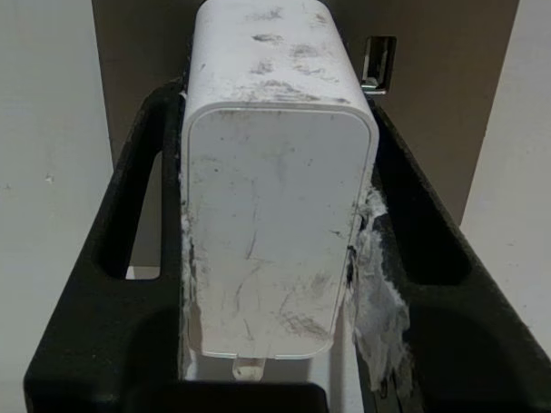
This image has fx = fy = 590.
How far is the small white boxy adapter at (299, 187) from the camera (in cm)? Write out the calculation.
True size ~ 3.0 cm
Endpoints: (180, 186), (368, 189)
Apparent size = sqrt((368 - 180)**2 + (189 - 186)**2) = 188 px
Depth = focal length * true size / apparent size = 590 * 3.0 / 188 = 9.4 cm
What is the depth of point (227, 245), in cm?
10.1
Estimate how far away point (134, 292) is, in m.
0.076
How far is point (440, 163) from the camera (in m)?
0.133
